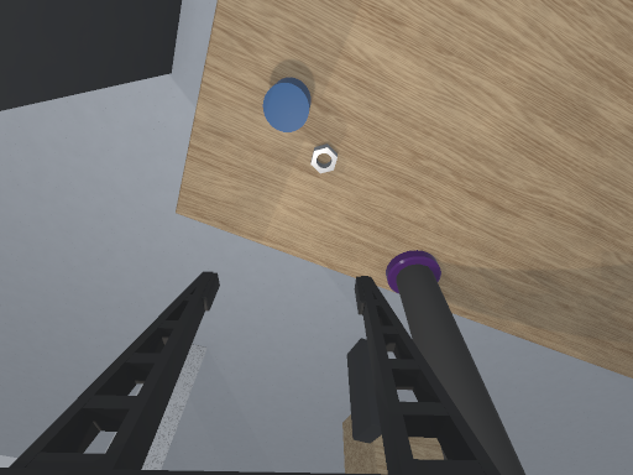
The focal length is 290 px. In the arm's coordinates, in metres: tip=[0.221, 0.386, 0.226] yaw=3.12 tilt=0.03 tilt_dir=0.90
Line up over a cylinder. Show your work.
Cylinder: at (287, 104)
Spot straight below the gripper: (312, 119)
Gap right in the picture ≈ -0.027 m
Gap up in the picture ≈ 0.026 m
Picture right, in the arm's axes = (cos(yaw), sin(yaw)) = (cos(3.12), sin(3.12)) = (-1.000, 0.022)
Picture up, in the arm's axes = (-sin(yaw), cos(yaw)) = (-0.022, -1.000)
Move = gap right · picture right + gap up · picture up = -0.027 · (-1.000, 0.022) + 0.026 · (-0.022, -1.000) = (0.026, -0.027) m
Target = tip + move = (0.221, 0.386) + (0.026, -0.027) = (0.247, 0.359) m
Distance to move = √(0.026² + (-0.027)²) = 0.037 m
Lined up to begin with (within 0.02 m)? 0.037 ≥ 0.02, so no
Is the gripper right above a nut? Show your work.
Nut: at (328, 165)
Spot straight below the gripper: (312, 119)
Gap right in the picture ≈ 0.023 m
Gap up in the picture ≈ -0.056 m
Picture right, in the arm's axes = (cos(yaw), sin(yaw)) = (cos(3.12), sin(3.12)) = (-1.000, 0.022)
Picture up, in the arm's axes = (-sin(yaw), cos(yaw)) = (-0.022, -1.000)
Move = gap right · picture right + gap up · picture up = 0.023 · (-1.000, 0.022) + (-0.056) · (-0.022, -1.000) = (-0.022, 0.057) m
Target = tip + move = (0.221, 0.386) + (-0.022, 0.057) = (0.199, 0.443) m
Distance to move = √((-0.022)² + 0.057²) = 0.061 m
Lined up (within 0.02 m)? 0.061 ≥ 0.02, so no
